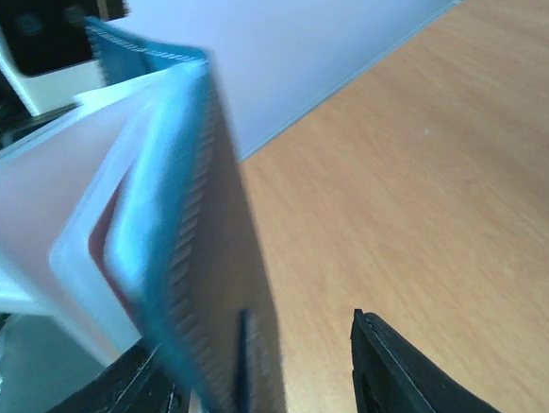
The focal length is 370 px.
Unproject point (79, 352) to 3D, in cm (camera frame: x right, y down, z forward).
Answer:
(-34.4, 25.8, 64.9)

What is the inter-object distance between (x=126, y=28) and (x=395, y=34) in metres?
0.51

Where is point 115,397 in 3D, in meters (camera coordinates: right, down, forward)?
(-0.024, 0.029, 0.056)

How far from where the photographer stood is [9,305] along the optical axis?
0.40 m

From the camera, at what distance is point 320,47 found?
697 mm

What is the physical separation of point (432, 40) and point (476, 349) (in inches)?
20.28

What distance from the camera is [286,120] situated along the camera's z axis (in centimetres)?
77.0

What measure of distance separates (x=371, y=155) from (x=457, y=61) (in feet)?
0.70

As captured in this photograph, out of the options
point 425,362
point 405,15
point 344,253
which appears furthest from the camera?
point 405,15

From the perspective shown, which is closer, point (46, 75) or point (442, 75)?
point (46, 75)

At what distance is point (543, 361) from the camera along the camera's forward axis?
0.36 metres

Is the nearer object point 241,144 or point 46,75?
point 46,75

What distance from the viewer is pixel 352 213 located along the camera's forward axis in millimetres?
542

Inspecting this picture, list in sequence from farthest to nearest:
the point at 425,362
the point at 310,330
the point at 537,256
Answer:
the point at 310,330, the point at 537,256, the point at 425,362

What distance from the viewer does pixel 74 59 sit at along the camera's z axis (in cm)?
16.1

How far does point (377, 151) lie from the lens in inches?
22.73

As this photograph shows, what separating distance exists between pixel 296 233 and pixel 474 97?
0.33m

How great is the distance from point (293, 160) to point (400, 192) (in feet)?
0.67

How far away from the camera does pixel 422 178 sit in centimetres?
51.9

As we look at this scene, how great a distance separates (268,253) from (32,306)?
12.30 inches

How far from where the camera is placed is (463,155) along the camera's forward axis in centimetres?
50.6

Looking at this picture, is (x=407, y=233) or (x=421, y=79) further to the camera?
(x=421, y=79)

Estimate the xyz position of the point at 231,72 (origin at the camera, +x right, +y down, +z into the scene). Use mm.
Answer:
(-77, -242, 664)
